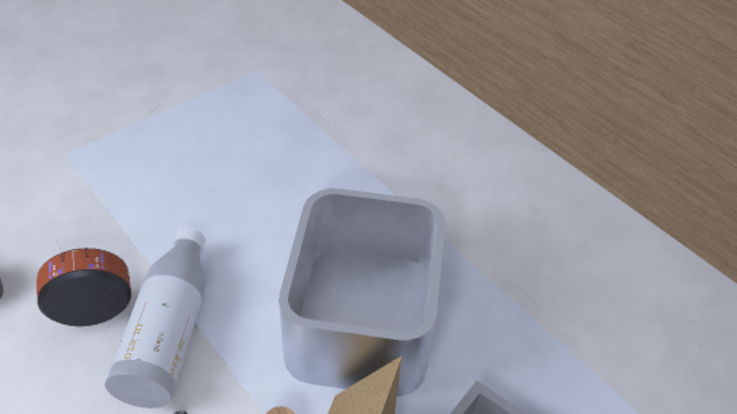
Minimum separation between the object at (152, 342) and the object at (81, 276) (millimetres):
8 mm
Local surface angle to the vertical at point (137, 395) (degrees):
0°
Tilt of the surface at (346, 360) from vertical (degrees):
0°
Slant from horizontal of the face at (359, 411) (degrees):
60°
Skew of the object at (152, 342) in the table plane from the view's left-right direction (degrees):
84°
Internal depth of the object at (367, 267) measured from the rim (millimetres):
88 mm
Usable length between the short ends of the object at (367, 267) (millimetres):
151 mm
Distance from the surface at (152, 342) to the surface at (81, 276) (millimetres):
93 mm
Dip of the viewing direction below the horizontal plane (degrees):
47°
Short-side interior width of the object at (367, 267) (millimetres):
123 mm
